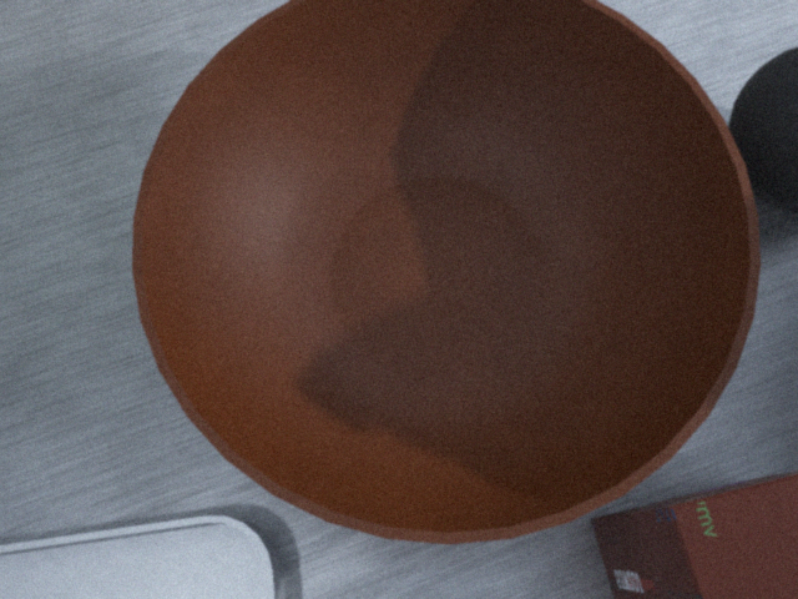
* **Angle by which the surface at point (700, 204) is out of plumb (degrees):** 30
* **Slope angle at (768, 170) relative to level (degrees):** 83
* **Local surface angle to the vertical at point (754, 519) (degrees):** 90
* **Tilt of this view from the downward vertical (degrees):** 18
